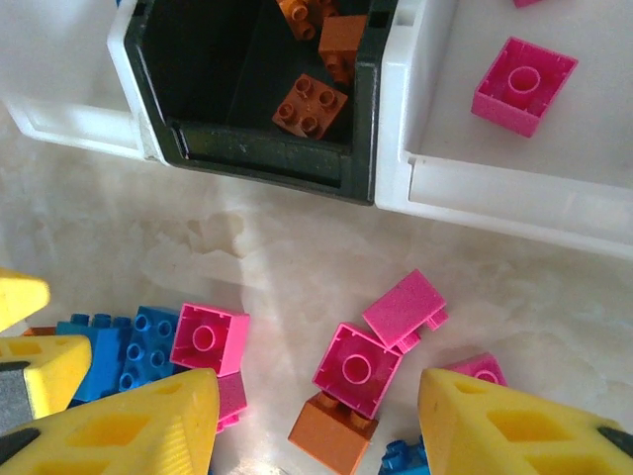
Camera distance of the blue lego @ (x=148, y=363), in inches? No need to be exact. 8 inches
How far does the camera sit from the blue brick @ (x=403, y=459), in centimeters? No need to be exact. 16 centimeters
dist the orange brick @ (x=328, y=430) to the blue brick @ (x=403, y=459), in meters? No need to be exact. 0.03 meters
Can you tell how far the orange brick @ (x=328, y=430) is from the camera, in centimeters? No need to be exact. 17 centimeters
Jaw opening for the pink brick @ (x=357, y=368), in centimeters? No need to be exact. 3 centimeters
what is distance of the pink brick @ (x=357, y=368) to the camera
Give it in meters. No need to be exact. 0.18 meters
